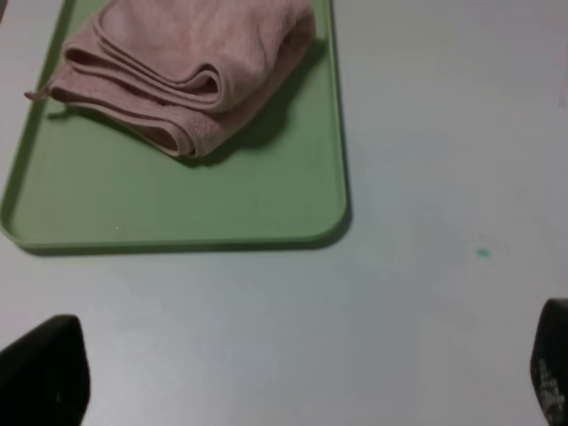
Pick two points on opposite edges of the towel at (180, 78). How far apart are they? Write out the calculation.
Real size ≈ 18.7 cm
Opposite edges: (51, 78), (285, 78)
Size in the image = 285 − 51 = 234 px
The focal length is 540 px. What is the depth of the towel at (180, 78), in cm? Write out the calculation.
Distance from the camera = focal length × real size ÷ size in the image = 540 × 18.7 ÷ 234 = 43.2 cm
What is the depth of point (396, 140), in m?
0.429
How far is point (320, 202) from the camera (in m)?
0.395
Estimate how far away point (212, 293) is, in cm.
36.2
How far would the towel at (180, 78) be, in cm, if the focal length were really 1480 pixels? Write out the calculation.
Distance from the camera = focal length × real size ÷ size in the image = 1480 × 18.7 ÷ 234 = 118.3 cm
